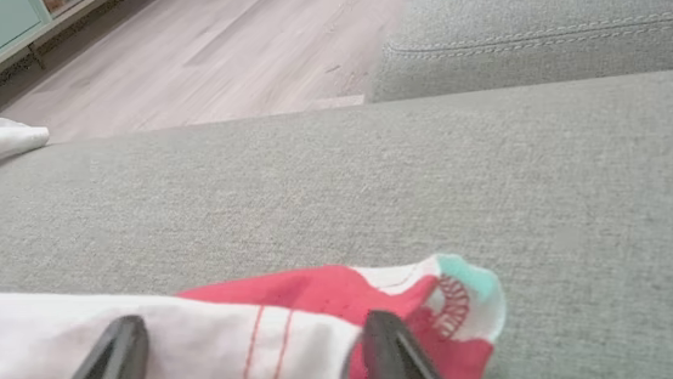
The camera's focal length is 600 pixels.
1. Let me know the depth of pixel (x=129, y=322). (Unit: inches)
3.9 in.
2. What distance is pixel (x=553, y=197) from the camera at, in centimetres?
It's roughly 20.5 cm from the lens.
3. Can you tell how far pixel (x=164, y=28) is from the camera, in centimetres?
I'd say 231.6 cm.
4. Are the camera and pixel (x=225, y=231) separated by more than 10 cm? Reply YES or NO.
YES.
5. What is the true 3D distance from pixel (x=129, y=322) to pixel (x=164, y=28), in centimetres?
Around 238.5 cm, point to point.
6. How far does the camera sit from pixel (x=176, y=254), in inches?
I'd say 9.4 in.
